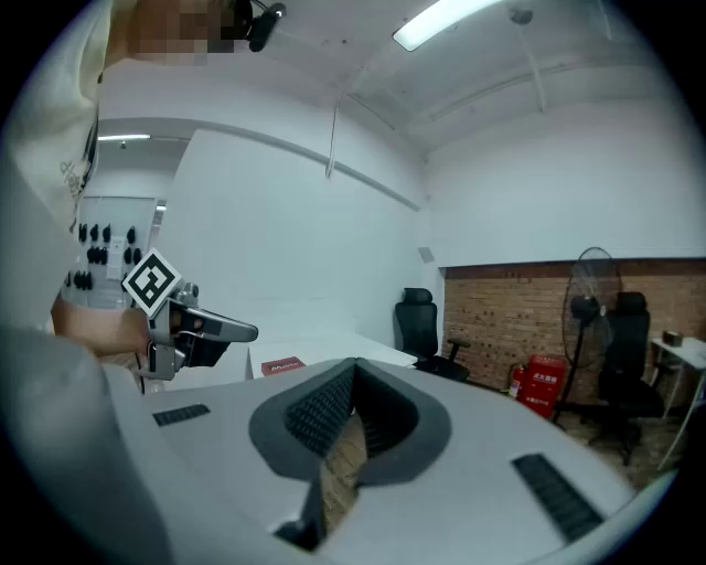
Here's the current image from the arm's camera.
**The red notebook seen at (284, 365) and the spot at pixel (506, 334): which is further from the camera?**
the spot at pixel (506, 334)

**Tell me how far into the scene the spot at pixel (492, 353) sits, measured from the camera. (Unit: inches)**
roughly 54.1 inches

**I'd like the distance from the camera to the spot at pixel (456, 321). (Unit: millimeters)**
roughly 1761 millimeters

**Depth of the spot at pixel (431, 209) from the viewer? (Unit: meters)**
roughly 1.892 meters

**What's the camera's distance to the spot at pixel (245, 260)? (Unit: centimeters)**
roughly 87.0 centimeters

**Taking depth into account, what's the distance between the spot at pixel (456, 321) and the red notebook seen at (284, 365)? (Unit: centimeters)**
roughly 187.8 centimeters

